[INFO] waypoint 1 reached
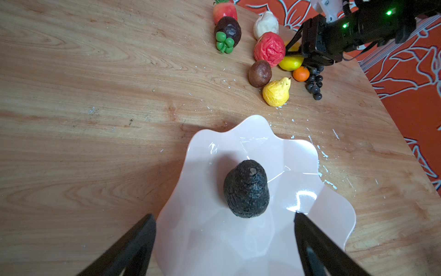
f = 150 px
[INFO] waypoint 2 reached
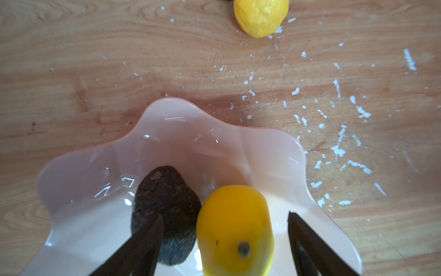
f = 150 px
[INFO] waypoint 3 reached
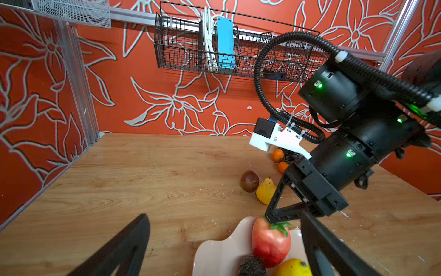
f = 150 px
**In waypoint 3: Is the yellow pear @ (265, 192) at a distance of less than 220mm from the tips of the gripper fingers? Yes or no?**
No.

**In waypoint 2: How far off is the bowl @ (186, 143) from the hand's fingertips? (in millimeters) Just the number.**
74

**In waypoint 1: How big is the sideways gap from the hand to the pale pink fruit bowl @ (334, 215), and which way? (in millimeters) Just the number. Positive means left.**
-160

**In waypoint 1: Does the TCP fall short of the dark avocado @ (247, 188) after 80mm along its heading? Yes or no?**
No.

